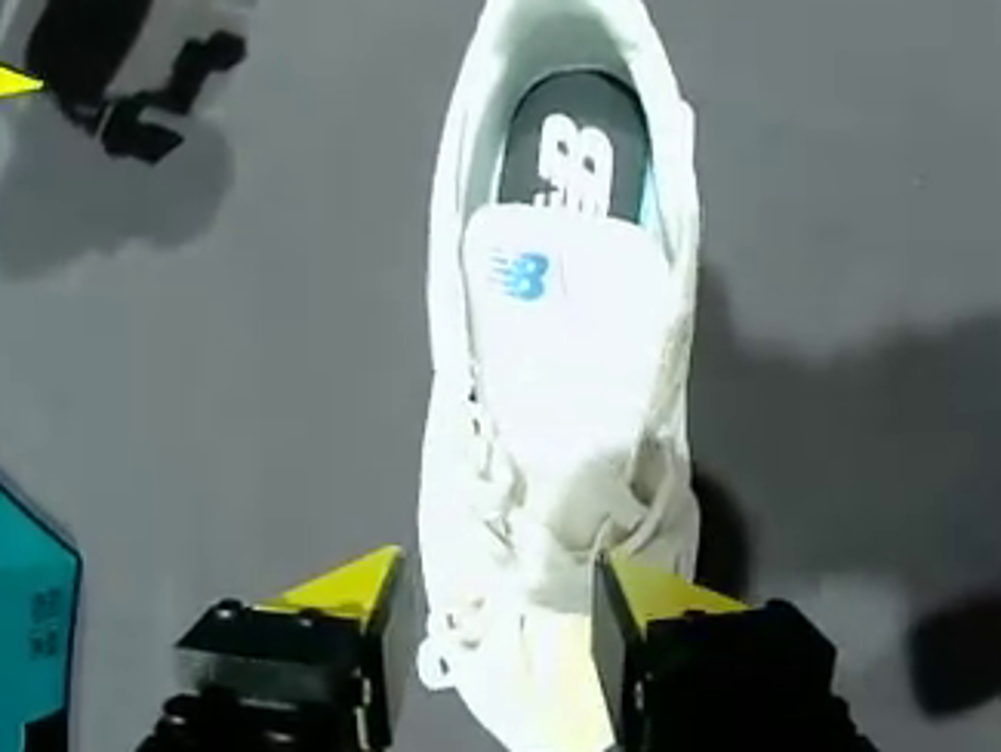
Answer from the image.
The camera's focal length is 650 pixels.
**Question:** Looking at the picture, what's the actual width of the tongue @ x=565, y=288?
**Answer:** Best guess: 53 mm.

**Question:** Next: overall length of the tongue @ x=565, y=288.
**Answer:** It's about 98 mm long.

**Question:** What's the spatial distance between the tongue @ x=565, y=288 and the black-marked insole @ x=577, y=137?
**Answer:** roughly 78 mm

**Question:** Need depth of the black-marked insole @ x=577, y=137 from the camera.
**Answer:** Roughly 243 mm from the viewpoint.

